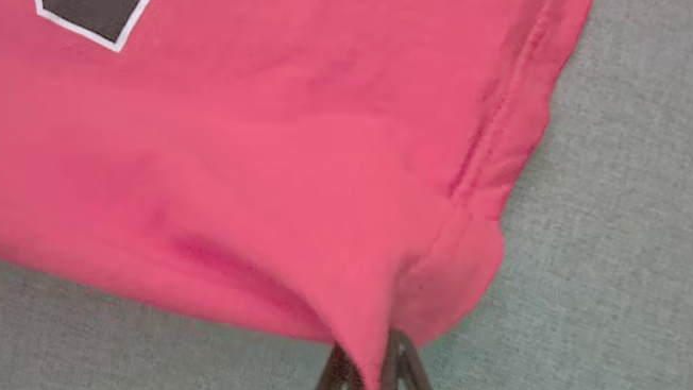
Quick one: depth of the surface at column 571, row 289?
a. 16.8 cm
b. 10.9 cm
a
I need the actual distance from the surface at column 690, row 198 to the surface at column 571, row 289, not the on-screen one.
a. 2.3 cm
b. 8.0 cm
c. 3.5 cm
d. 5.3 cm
d
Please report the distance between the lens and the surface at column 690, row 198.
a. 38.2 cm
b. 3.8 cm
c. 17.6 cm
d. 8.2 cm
c
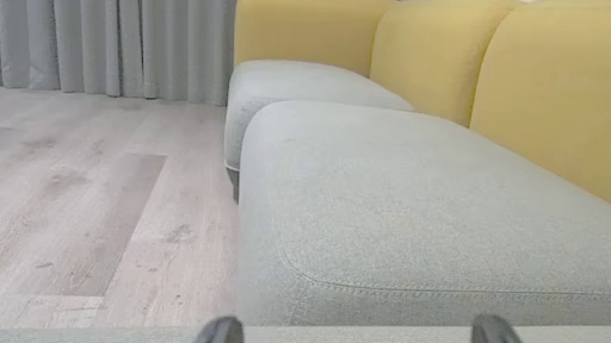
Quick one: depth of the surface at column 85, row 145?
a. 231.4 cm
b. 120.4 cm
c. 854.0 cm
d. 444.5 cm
a
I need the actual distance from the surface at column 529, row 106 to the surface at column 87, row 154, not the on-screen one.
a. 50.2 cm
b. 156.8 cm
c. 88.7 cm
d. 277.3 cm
b
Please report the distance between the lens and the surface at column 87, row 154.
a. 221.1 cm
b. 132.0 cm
a
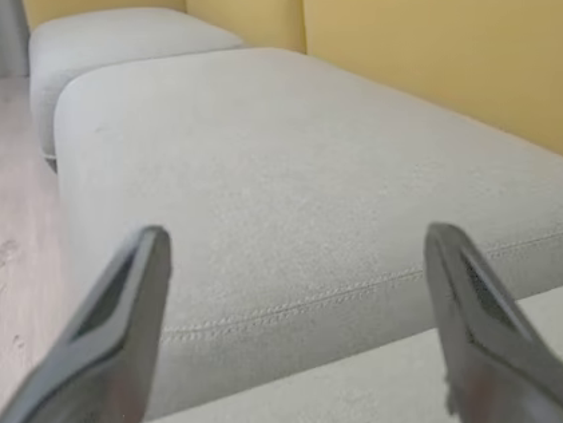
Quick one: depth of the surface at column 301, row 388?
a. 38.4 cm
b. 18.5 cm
a
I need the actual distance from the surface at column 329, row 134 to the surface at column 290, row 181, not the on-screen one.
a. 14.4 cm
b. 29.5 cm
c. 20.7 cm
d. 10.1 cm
a
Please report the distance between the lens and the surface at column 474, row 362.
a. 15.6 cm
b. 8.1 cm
b
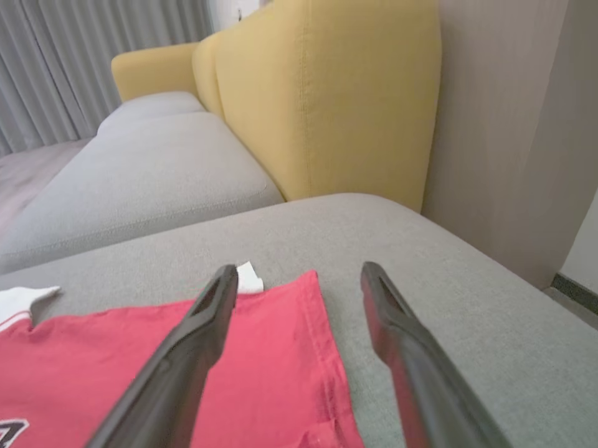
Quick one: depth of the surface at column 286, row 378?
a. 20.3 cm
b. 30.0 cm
a
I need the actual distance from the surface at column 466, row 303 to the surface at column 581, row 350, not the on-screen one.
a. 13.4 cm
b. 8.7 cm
b
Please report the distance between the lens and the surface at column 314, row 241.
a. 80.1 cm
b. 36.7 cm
b
